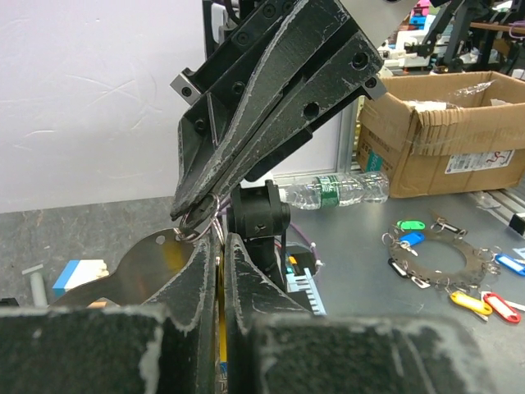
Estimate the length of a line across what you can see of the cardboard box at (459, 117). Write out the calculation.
Real size ≈ 25.2 cm
Edges: (457, 74), (464, 191)
Size in the image = √((464 − 457)² + (191 − 74)²) = 117 px
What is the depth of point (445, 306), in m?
0.484
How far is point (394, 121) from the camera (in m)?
0.667
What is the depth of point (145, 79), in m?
0.712
